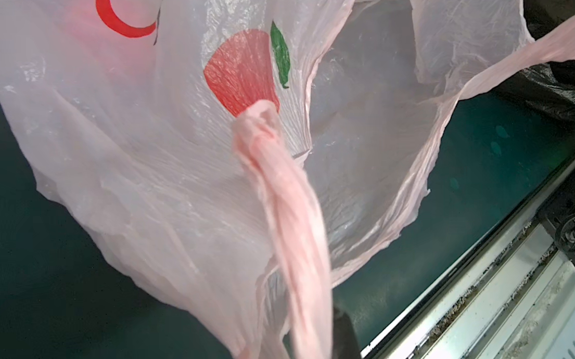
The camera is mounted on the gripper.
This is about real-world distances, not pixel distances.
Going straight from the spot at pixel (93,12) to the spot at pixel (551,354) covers 422 mm.
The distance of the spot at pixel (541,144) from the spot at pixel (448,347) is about 271 mm.
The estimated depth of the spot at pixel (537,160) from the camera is 384 mm.
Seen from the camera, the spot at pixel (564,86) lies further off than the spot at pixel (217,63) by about 188 mm.
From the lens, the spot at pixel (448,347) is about 284 mm away.
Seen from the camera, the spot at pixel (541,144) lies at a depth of 395 mm.
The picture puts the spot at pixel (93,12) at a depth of 200 mm.
